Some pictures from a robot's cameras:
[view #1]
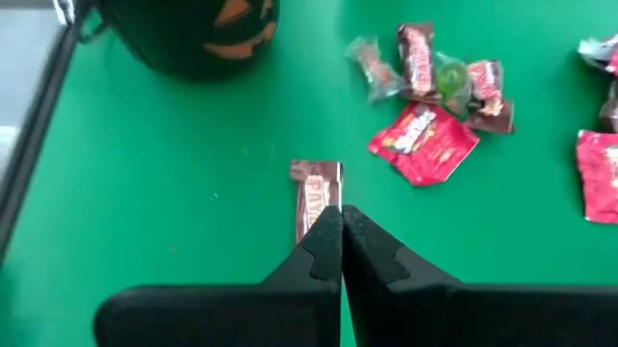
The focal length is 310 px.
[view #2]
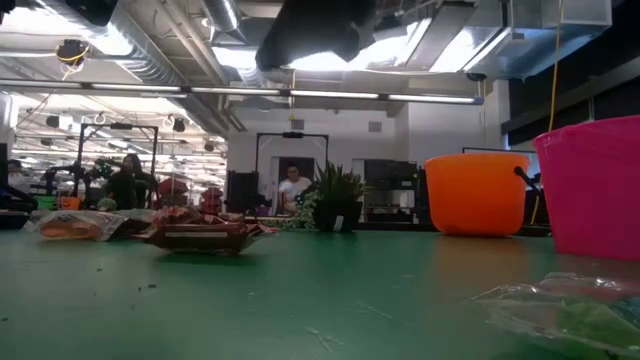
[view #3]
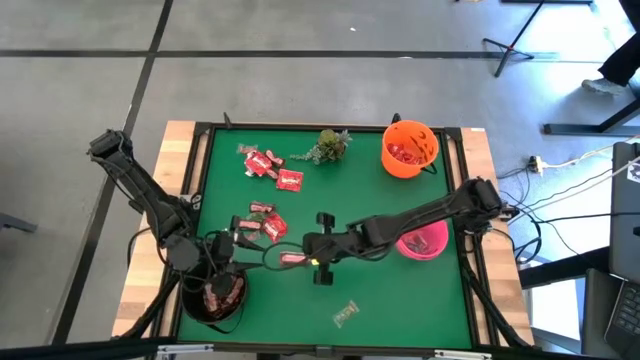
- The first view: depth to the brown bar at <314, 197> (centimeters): 25.6
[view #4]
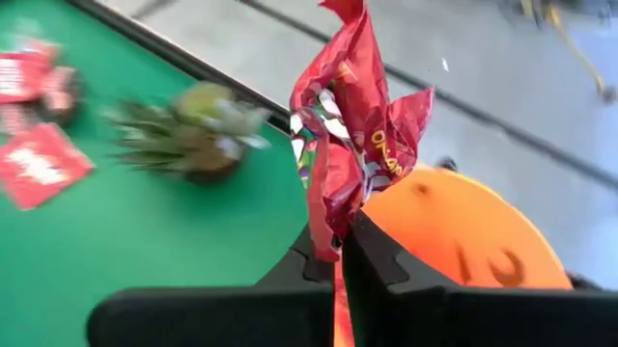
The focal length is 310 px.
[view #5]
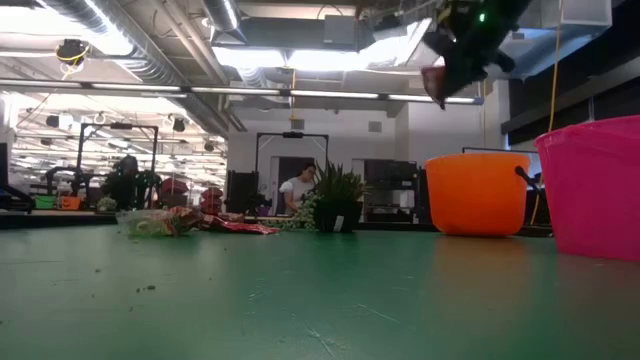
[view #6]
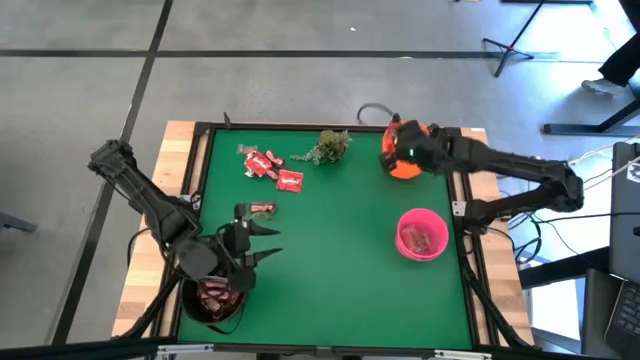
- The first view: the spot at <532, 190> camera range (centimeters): 27.1
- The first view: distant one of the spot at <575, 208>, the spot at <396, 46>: spot at <396, 46>
